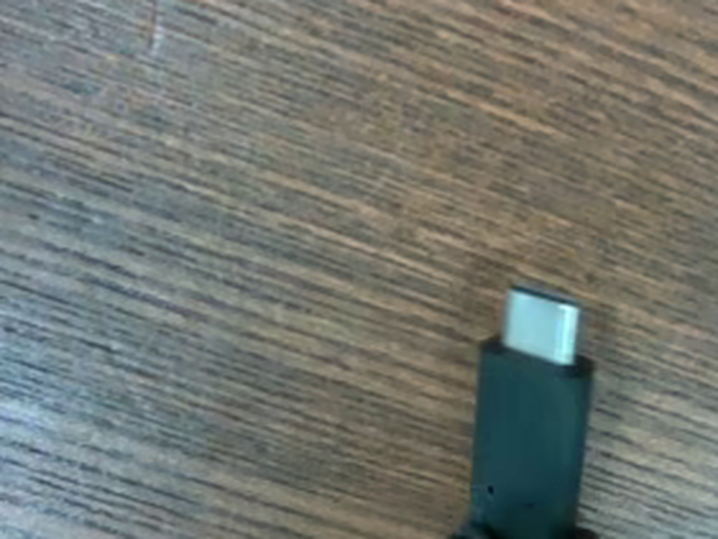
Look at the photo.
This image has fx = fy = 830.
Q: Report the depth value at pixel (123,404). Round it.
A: 4 inches
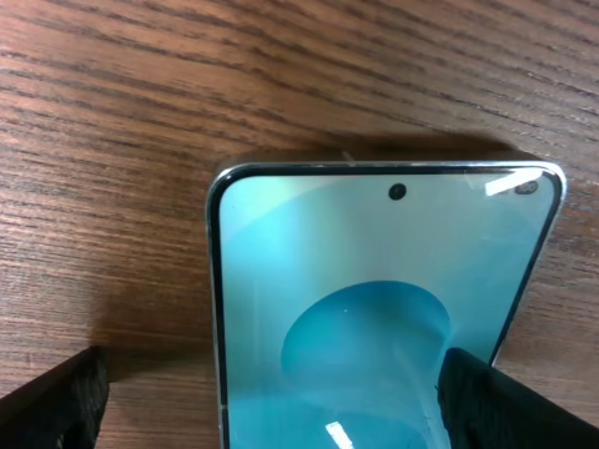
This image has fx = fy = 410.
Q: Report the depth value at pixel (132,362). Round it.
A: 4 inches
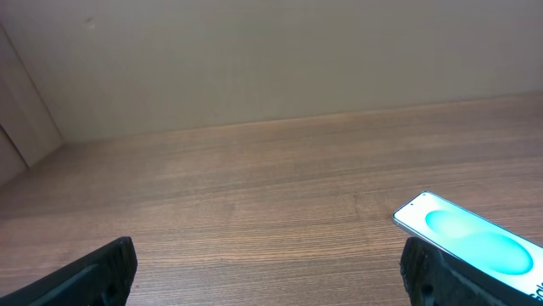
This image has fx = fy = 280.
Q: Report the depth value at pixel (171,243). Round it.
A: 13 inches
